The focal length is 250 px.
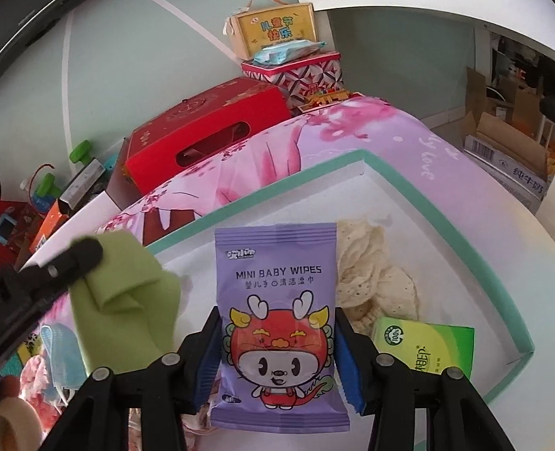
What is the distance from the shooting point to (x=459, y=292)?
14.1 cm

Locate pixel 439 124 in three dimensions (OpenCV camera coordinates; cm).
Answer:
(89.4, -58.3, 107.7)

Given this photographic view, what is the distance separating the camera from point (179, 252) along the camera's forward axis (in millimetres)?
242

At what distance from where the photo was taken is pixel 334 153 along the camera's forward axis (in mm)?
289

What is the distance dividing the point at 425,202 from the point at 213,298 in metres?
0.194

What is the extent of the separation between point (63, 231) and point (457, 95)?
1.759 meters

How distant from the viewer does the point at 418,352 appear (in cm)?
10.2

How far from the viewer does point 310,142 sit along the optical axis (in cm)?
31.7

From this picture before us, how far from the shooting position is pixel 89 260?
0.117m

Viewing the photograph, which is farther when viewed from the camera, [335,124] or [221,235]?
[335,124]

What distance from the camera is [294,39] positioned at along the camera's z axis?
20.17 inches

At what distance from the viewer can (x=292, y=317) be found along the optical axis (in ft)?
0.337

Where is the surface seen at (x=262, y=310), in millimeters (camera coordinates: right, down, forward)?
(-7, 38, 105)

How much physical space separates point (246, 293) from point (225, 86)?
23.99 inches

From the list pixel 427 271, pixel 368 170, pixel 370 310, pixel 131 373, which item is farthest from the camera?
pixel 368 170

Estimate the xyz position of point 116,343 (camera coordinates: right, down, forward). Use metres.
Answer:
(-0.098, 0.069, 0.113)

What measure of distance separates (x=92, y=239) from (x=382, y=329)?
0.181 meters

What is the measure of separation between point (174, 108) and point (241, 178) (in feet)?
1.373

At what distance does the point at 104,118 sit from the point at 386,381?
0.771 metres

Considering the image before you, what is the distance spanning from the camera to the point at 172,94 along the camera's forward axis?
57.3 cm

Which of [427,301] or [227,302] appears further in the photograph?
[427,301]

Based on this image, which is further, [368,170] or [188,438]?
[368,170]

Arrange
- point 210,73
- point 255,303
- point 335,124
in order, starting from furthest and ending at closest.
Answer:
point 210,73, point 335,124, point 255,303
